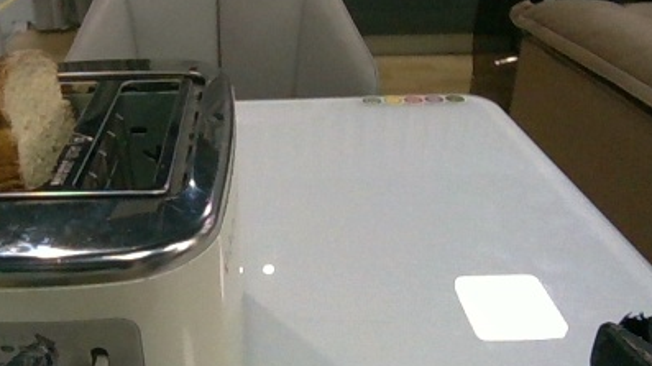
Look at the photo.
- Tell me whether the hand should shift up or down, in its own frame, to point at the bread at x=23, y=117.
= down
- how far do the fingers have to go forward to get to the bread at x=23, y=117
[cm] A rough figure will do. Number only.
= 24
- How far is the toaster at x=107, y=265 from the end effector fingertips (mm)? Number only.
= 166
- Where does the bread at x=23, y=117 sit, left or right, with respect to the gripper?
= left
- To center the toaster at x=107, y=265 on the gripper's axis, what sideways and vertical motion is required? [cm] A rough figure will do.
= left: 6, then down: 8
